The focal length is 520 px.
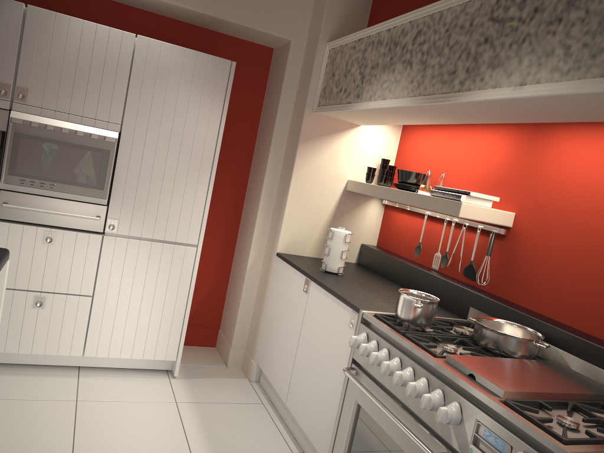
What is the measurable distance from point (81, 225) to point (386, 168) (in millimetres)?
2196

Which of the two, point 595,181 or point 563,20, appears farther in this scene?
point 595,181

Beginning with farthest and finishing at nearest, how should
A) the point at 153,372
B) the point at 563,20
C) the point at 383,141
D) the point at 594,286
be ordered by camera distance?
the point at 383,141 > the point at 153,372 > the point at 594,286 > the point at 563,20

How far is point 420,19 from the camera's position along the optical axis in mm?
2682

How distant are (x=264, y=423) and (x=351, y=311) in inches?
45.2

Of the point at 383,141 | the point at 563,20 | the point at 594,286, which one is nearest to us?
the point at 563,20

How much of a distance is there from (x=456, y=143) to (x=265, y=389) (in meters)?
2.21

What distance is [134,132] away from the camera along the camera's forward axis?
3377 millimetres

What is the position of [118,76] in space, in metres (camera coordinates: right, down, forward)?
(-1.15, -0.92, 3.29)

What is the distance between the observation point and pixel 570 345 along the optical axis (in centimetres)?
231

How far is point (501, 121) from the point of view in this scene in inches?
100

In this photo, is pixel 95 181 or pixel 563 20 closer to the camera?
pixel 563 20

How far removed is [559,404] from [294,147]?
2.56m

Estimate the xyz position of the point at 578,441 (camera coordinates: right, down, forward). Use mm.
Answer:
(826, 652, 1563)

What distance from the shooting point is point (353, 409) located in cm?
258

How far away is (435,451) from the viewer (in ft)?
6.52

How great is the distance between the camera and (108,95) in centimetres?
329

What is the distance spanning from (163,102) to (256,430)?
7.13ft

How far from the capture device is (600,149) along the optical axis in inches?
97.4

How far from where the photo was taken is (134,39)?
3.29 m

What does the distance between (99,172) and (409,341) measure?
2203mm

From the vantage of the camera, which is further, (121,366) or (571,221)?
(121,366)

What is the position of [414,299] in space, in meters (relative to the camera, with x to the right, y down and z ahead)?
(0.53, 0.36, 2.45)
